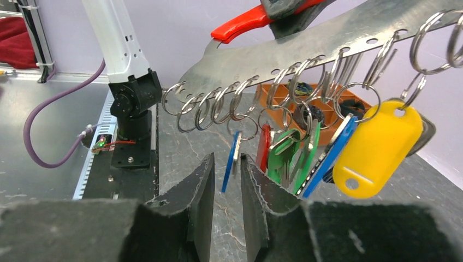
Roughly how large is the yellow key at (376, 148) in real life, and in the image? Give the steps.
Actual size ≈ 4.3 cm
Endpoints: (345, 193), (399, 116)
Size in the image = √((399 - 345)² + (193 - 116)²) = 94 px
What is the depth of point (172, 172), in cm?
46.0
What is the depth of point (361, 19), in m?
0.102
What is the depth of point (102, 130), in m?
0.523
